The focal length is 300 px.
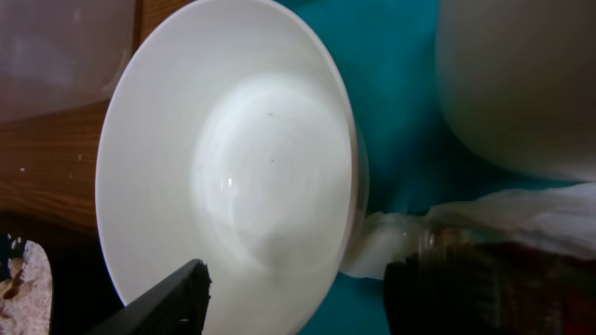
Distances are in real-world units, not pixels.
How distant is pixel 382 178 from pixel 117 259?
11.1 cm

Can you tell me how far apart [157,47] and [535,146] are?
141mm

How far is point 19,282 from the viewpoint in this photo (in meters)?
0.247

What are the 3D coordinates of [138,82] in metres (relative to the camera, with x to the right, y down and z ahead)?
(-0.067, -0.036, 0.129)

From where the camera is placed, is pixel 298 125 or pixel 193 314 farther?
pixel 298 125

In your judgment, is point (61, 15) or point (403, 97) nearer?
point (403, 97)

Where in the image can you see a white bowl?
[233, 167]

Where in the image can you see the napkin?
(521, 219)

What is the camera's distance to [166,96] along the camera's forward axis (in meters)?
0.136

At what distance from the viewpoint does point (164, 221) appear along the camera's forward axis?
13.8 centimetres

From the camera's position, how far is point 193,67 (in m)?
0.130

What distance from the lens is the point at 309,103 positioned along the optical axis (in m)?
0.131

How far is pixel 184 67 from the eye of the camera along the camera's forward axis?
13.0cm

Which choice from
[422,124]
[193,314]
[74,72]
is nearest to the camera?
[193,314]

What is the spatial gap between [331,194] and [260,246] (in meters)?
0.044

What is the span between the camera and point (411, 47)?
116 mm

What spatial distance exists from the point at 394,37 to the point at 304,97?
0.141ft

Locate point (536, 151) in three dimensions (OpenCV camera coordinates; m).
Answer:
(0.075, -0.005, 0.093)

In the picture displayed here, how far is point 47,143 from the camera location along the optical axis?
0.269 meters
